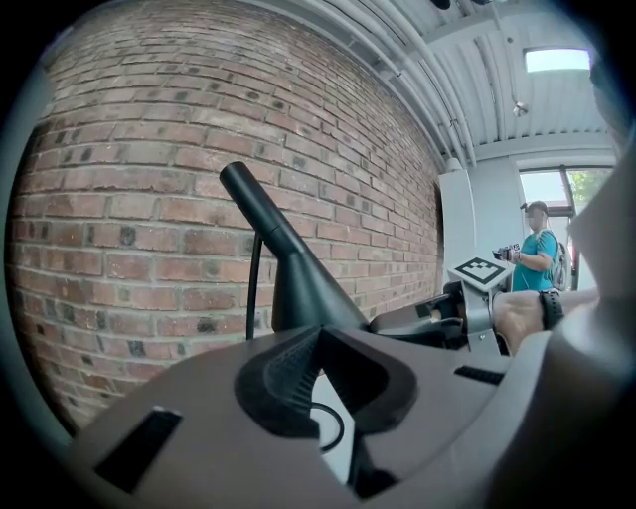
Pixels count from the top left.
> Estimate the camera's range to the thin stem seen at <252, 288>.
The depth is 191 mm.
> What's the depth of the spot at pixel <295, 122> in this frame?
Around 353 mm.
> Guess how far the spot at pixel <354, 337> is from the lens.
85 mm or so.
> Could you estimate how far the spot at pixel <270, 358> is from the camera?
Its depth is about 62 mm.
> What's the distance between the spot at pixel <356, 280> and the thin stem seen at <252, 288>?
Estimated: 389 mm.
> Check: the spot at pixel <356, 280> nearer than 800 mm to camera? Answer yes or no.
yes
